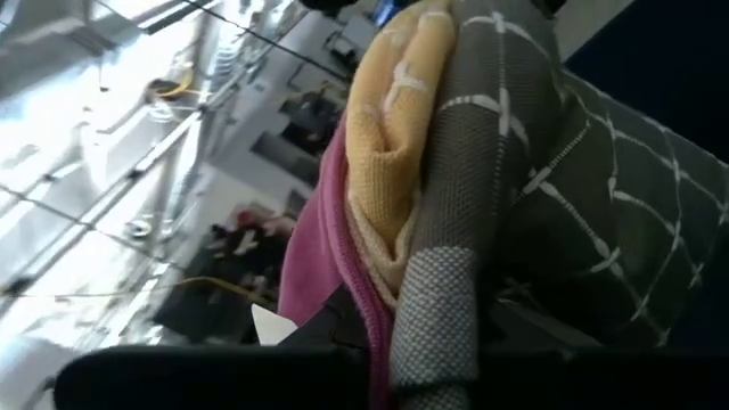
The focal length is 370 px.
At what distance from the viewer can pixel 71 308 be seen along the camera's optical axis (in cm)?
307.8

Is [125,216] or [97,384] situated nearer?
[97,384]

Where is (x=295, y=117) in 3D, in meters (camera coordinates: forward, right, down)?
(4.158, -0.811, -1.026)

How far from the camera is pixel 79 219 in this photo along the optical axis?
10.599 feet

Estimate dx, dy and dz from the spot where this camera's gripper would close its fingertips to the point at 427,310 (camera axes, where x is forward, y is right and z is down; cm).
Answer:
(-4.7, 0.0, -0.2)

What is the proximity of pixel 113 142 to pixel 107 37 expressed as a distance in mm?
960

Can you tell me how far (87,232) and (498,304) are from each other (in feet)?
13.397

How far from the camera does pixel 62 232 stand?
3.145 meters

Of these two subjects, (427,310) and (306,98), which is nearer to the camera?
(427,310)

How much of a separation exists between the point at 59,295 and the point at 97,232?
0.582 m

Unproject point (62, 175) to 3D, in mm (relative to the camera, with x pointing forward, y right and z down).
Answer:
(3177, -2661, -286)

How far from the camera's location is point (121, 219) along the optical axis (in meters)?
3.410

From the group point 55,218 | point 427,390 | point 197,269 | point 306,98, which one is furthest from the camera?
point 306,98

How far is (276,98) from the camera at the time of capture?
13.734 ft

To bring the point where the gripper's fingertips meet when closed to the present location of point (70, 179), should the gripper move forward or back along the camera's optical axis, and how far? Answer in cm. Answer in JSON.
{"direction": "forward", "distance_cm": 310.0}

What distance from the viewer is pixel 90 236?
327.1 cm

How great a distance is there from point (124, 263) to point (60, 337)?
0.719 m

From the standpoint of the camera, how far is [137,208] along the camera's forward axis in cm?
348.1

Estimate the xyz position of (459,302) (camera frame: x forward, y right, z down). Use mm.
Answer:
(63, 16, 16)

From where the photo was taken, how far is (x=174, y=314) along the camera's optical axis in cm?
232.5

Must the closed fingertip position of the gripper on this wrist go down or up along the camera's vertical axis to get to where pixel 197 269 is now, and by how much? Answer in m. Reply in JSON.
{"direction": "down", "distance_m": 0.396}

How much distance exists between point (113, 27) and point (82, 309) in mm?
2543

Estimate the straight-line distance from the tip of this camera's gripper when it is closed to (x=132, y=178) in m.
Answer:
4.078

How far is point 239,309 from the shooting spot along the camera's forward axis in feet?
8.141

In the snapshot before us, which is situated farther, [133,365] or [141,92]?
[141,92]

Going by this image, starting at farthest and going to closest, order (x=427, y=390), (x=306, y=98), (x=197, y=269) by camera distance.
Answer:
(x=306, y=98) → (x=197, y=269) → (x=427, y=390)

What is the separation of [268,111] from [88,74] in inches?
64.96
